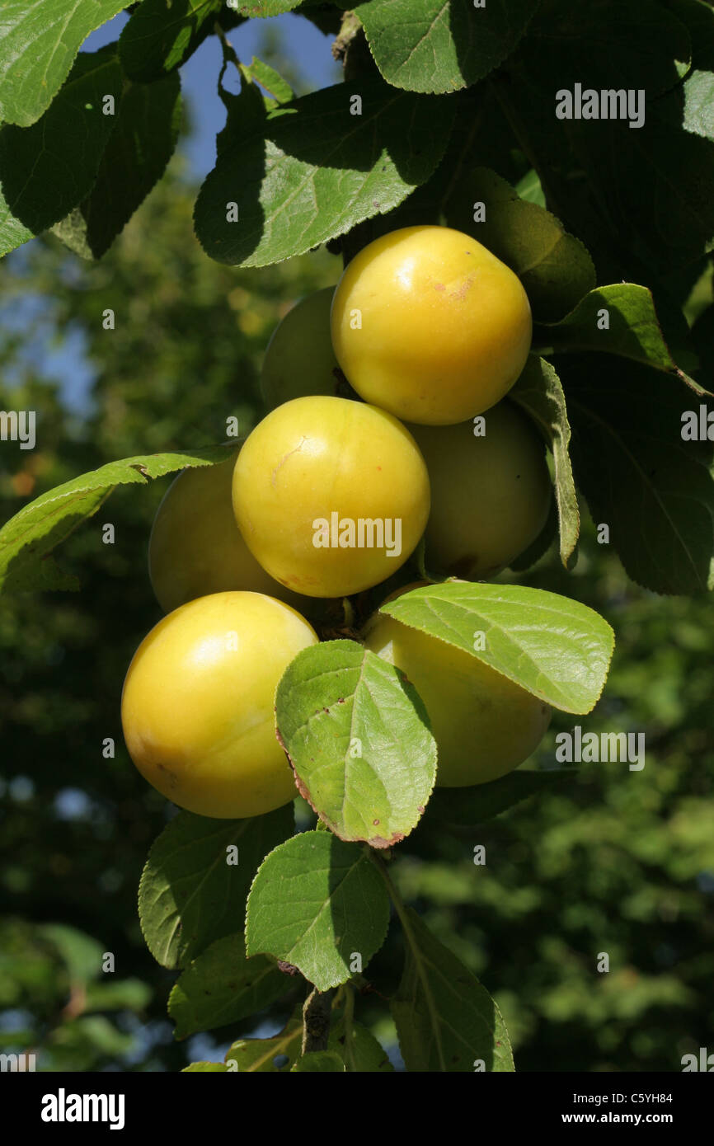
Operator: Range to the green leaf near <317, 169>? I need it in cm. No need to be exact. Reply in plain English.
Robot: 28 cm, roughly.
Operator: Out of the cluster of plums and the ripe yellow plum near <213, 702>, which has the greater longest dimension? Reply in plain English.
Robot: The cluster of plums comes out bigger.
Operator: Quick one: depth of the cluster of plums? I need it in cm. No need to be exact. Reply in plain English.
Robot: It's roughly 26 cm from the lens.
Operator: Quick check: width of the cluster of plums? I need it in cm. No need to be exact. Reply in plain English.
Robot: About 8 cm, judging by the image.
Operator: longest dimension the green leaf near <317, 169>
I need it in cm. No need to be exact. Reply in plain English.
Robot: Roughly 5 cm.
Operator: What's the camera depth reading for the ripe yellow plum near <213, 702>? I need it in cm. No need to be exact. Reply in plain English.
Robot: Estimated at 26 cm.
